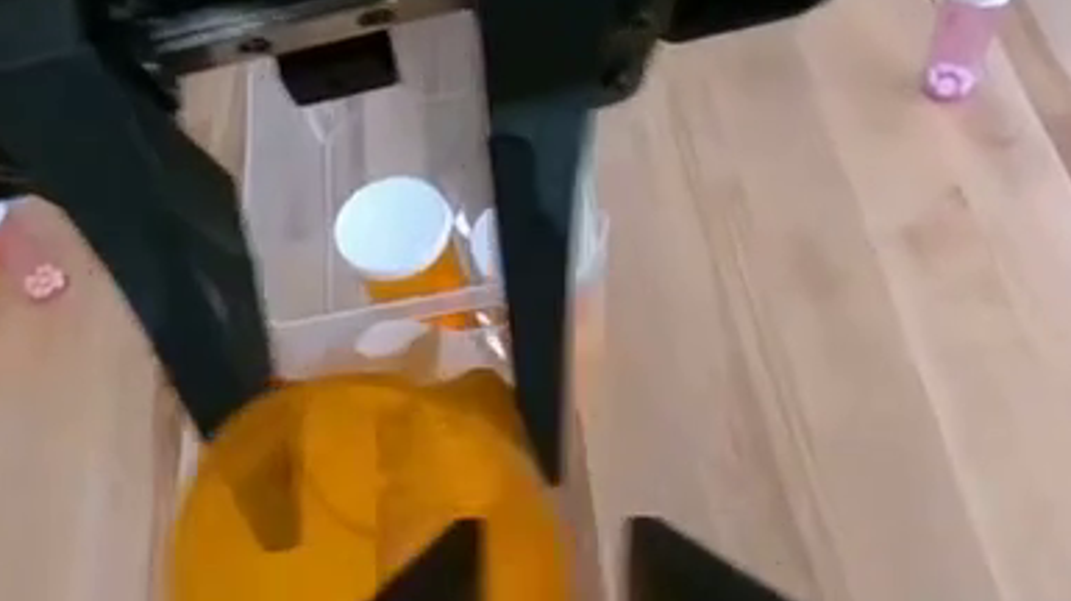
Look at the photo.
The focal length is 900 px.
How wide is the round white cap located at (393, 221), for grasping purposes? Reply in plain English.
4.6 cm or so.
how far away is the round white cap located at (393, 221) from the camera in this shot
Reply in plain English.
Approximately 34.7 cm.
